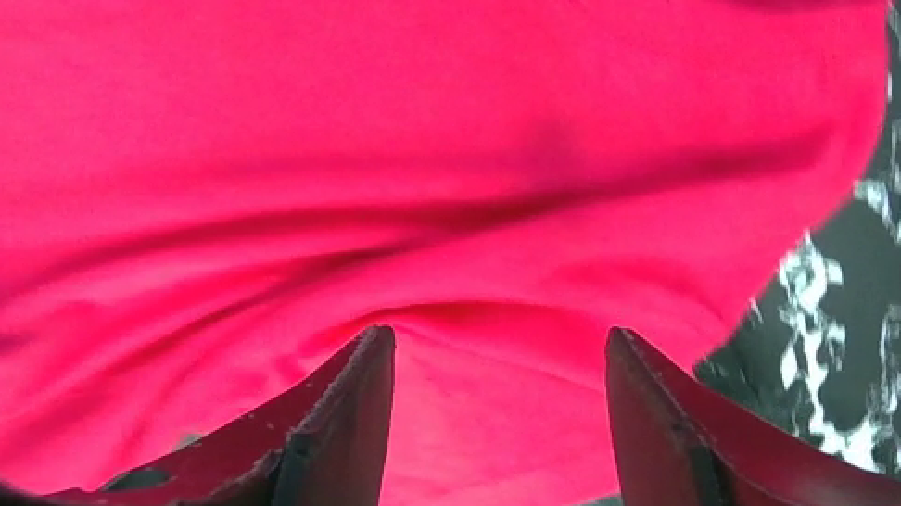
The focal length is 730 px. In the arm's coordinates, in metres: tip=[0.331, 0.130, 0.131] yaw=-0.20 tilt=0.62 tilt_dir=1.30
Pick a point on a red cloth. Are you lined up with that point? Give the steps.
Red cloth: pixel (273, 78)
Where the gripper would land if lowered straight down: (484, 229)
Gap right in the image ≈ -0.070 m
Gap up in the image ≈ 0.052 m
Image right, in the arm's axes = (cos(yaw), sin(yaw)) = (cos(-0.20), sin(-0.20)) = (0.980, -0.199)
Image up, in the arm's axes = (-sin(yaw), cos(yaw)) = (0.199, 0.980)
Move = gap right × image right + gap up × image up = -0.070 × (0.980, -0.199) + 0.052 × (0.199, 0.980) = (-0.058, 0.065) m
Goal = tip + move = (0.331, 0.130) + (-0.058, 0.065) = (0.273, 0.195) m
Distance to move = √((-0.058)² + 0.065²) = 0.087 m
Lined up (within 0.02 m)? 0.087 ≥ 0.02, so no
